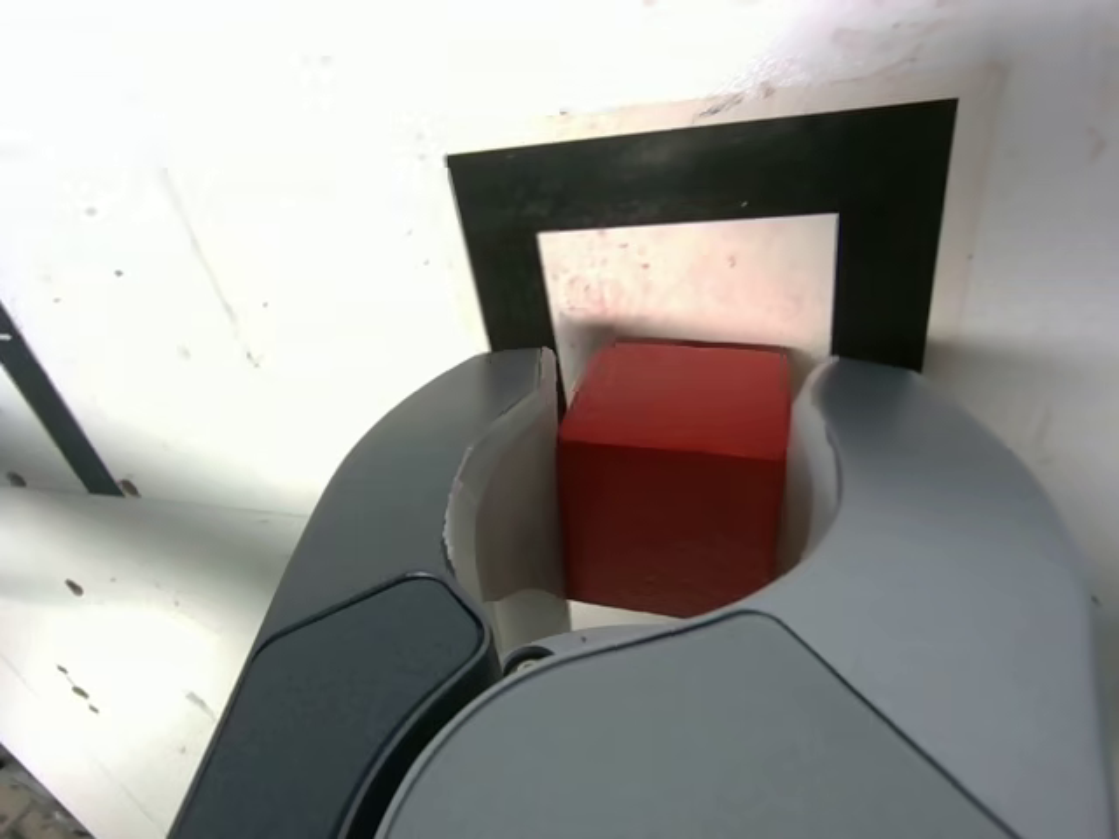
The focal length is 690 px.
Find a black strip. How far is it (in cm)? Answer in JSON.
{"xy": [28, 376], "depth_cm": 23.7}
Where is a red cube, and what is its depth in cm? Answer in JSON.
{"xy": [674, 432], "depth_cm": 11.9}
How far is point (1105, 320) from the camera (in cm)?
12.6
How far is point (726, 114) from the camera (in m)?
0.126
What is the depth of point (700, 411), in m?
0.124
